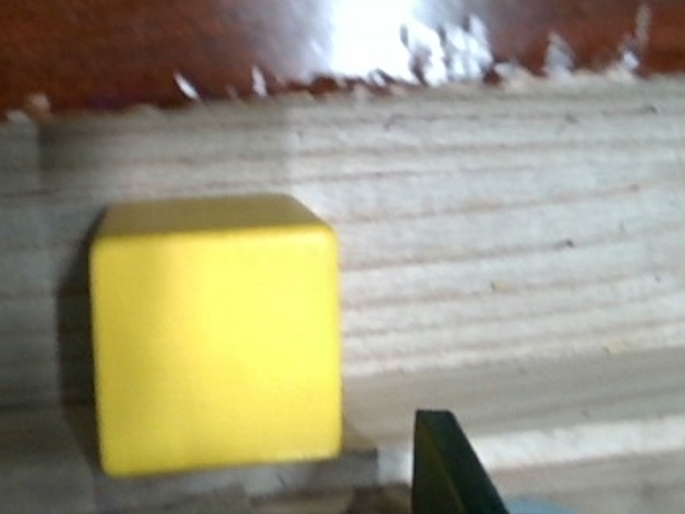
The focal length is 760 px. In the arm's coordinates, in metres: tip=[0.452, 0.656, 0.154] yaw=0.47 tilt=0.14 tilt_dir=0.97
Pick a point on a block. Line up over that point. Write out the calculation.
Block: pixel (214, 332)
Going straight down, the gripper lands at: (198, 428)
Offset right in the picture ≈ 0.003 m
Offset up in the picture ≈ 0.023 m
Picture right, in the arm's axes = (cos(yaw), sin(yaw)) = (cos(0.47), sin(0.47)) = (0.892, 0.453)
Picture up, in the arm's axes = (-sin(yaw), cos(yaw)) = (-0.453, 0.892)
Move = offset right · picture right + offset up · picture up = 0.003 · (0.892, 0.453) + 0.023 · (-0.453, 0.892) = (-0.008, 0.022) m
Target = tip + move = (0.452, 0.656) + (-0.008, 0.022) = (0.444, 0.678) m
Distance to move = √((-0.008)² + 0.022²) = 0.023 m
Already lined up (within 0.02 m)? 0.023 ≥ 0.02, so no
